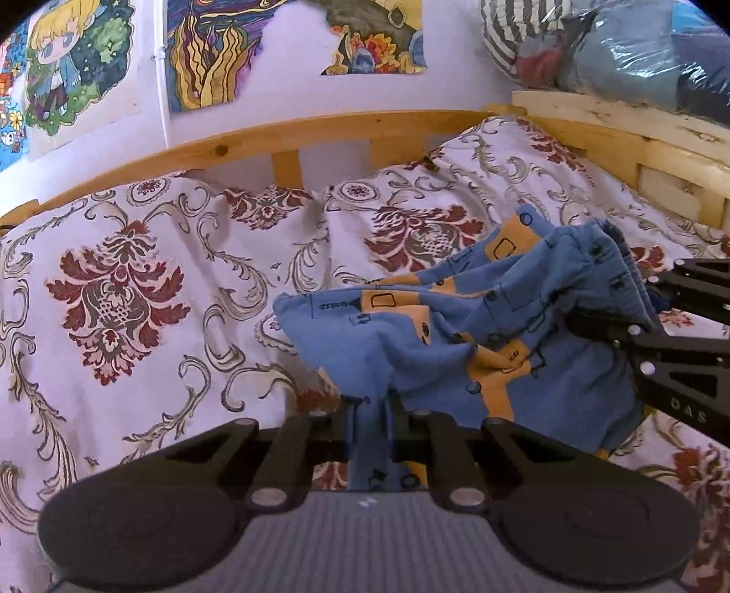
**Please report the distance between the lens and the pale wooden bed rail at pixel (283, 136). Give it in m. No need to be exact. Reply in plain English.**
The pale wooden bed rail at pixel (283, 136) lies at roughly 0.51 meters from the camera.

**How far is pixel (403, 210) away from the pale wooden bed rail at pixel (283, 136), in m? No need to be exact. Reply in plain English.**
Between pixel (403, 210) and the pale wooden bed rail at pixel (283, 136), the distance is 0.26 meters.

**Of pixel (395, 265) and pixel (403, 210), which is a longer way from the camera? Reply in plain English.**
Between pixel (395, 265) and pixel (403, 210), the greater distance from the camera belongs to pixel (403, 210).

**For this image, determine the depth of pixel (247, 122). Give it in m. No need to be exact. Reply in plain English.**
From where the picture was taken, pixel (247, 122) is about 0.52 meters away.

